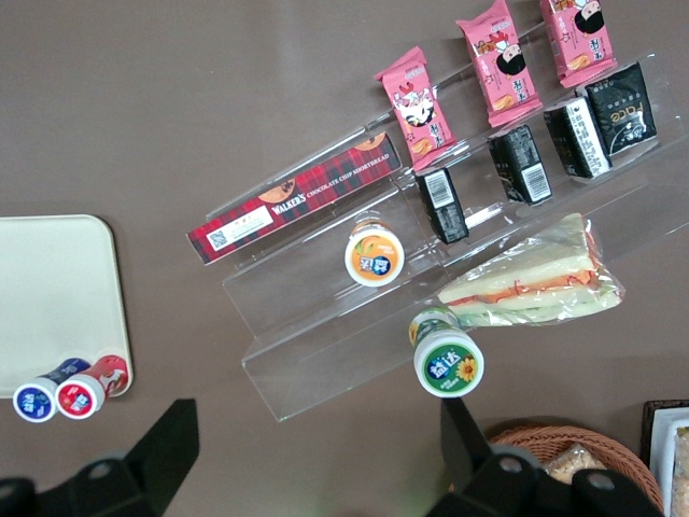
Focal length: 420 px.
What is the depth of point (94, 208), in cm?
55.9
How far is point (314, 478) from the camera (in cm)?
62.7
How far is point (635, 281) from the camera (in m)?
0.549
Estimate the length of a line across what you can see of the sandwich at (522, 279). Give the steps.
Real span ≈ 7.2 cm
Edges: (507, 250), (546, 321)
Apparent span = √((546 − 507)² + (321 − 250)²) = 81 px
